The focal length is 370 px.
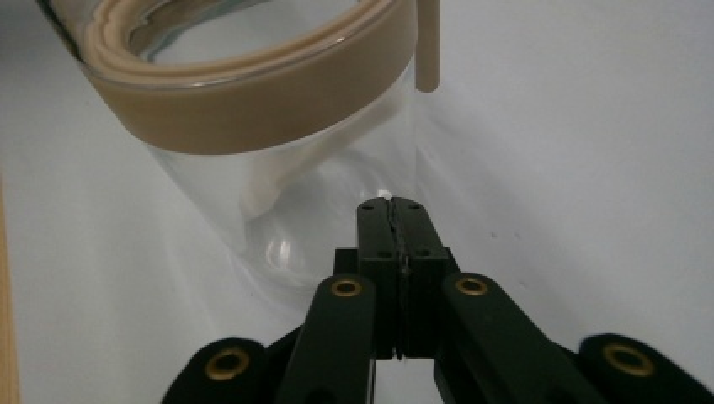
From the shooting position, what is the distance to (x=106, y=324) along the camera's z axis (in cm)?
14.3

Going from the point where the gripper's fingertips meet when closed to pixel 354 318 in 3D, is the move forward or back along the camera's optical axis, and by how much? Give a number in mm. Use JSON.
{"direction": "back", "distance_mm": 50}

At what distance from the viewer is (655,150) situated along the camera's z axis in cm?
17.4

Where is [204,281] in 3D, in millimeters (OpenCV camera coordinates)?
(-63, 33, 150)

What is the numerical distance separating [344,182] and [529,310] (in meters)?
0.092

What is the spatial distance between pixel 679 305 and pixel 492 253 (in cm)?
7.1

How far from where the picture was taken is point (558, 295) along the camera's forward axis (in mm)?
143

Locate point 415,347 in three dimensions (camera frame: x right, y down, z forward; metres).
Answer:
(0.012, 0.030, 0.076)

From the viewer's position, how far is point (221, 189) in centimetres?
16.8

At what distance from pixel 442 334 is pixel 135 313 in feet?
0.422

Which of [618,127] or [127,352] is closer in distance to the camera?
[127,352]

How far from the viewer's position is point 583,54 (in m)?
0.207

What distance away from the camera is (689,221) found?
0.156 meters

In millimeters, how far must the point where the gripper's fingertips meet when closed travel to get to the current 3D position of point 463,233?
59

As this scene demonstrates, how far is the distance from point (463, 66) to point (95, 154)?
20.1 centimetres

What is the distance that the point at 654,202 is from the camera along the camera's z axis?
16.1 cm

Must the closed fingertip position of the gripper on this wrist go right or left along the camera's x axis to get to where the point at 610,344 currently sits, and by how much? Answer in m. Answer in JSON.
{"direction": "right", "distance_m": 0.031}

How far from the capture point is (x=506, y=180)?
6.65 inches

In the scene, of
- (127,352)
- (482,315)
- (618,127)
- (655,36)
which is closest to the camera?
(482,315)

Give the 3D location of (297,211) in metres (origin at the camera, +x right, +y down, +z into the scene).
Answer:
(-0.026, 0.004, 0.160)

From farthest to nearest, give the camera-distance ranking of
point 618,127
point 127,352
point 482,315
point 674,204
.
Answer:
point 618,127
point 674,204
point 127,352
point 482,315

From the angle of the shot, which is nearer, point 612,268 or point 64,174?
point 612,268

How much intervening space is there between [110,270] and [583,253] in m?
0.199

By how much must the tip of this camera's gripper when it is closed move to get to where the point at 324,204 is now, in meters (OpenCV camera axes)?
(-0.023, -0.005, 0.050)

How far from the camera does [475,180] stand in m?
0.169

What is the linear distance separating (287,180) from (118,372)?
0.097m

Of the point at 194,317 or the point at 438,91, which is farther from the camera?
the point at 438,91
